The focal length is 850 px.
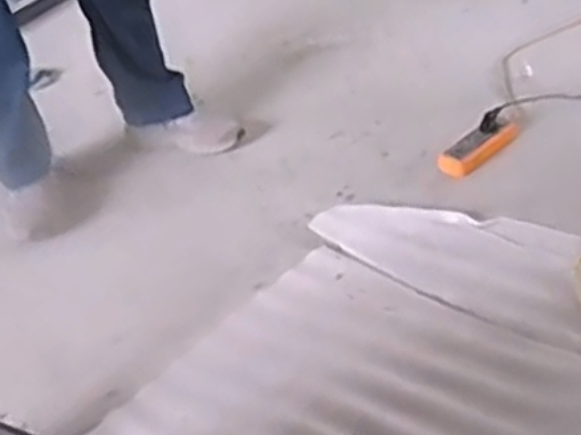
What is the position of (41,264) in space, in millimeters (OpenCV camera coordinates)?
(-430, 86, 1588)

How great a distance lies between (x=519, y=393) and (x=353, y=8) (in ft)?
6.06

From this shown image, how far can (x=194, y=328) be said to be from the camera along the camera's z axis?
1372 millimetres

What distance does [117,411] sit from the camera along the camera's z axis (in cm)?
119.6

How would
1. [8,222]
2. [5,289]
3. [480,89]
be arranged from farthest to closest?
1. [480,89]
2. [8,222]
3. [5,289]

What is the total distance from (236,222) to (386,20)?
3.547ft

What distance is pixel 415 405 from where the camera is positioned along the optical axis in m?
1.12

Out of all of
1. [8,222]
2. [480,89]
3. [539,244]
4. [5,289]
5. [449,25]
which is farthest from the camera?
[449,25]

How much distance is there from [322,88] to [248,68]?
20.0 cm

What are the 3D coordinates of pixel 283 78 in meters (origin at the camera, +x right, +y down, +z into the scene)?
(-0.012, -0.339, 2.152)

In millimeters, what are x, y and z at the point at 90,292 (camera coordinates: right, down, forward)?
(-330, 128, 1501)

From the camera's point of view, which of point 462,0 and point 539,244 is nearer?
point 539,244

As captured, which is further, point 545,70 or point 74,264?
point 545,70

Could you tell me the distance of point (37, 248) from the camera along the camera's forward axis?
1.64m

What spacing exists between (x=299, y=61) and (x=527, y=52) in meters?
0.58

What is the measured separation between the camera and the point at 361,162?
1.73 m

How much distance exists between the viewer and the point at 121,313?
1441mm

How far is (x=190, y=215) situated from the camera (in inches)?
64.34

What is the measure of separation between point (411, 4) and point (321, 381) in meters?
1.64

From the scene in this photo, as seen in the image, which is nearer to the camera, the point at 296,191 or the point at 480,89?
the point at 296,191

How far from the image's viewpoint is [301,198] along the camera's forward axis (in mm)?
1636

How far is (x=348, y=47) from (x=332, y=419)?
1.40m

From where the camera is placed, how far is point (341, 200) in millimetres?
1626
